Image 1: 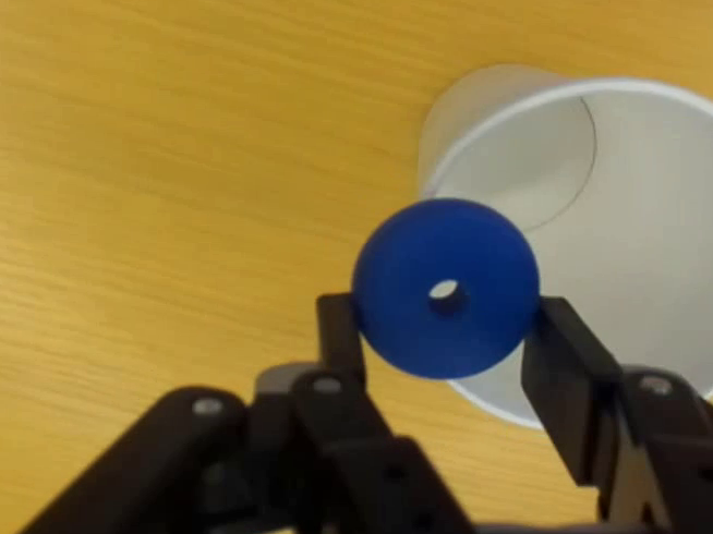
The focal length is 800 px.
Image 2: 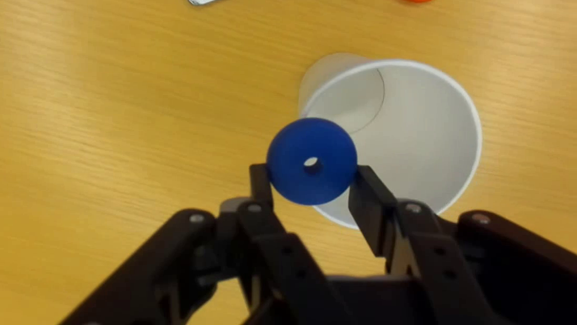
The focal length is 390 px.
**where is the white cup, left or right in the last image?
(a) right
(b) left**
(a) right

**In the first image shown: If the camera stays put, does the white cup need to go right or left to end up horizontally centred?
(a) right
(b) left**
(b) left

